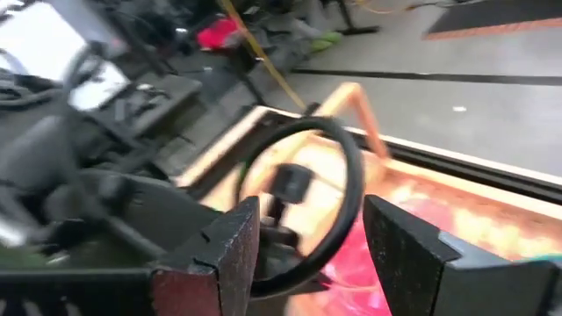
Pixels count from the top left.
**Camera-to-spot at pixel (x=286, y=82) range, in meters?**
~3.35 meters

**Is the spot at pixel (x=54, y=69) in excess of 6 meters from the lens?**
no

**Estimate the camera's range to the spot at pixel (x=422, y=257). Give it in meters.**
~0.07 meters

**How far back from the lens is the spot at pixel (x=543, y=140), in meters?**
~1.28 meters

